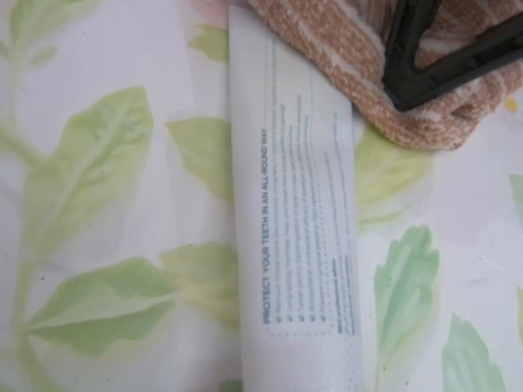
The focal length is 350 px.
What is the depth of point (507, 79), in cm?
12.5
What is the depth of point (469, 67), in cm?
11.1
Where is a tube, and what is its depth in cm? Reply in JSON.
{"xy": [292, 134], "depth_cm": 11.5}
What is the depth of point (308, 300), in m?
0.09
